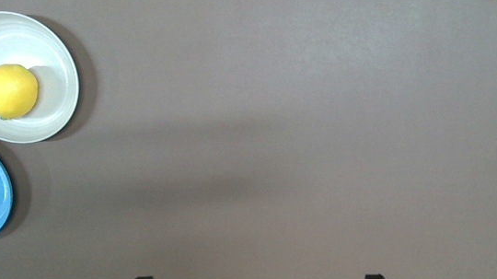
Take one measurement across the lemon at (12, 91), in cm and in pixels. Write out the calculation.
Actual span ≈ 7.8 cm
Endpoints: (12, 64), (12, 118)
Span in the image = 118 - 64 = 54 px
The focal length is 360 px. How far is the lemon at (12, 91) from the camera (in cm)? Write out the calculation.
Depth = focal length · actual span / span in the image = 360 · 7.8 / 54 = 52.0 cm
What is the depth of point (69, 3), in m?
0.540
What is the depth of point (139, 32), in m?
0.547
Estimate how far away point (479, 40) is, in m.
0.549
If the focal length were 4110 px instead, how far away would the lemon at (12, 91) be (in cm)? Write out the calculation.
Depth = focal length · actual span / span in the image = 4110 · 7.8 / 54 = 593.7 cm
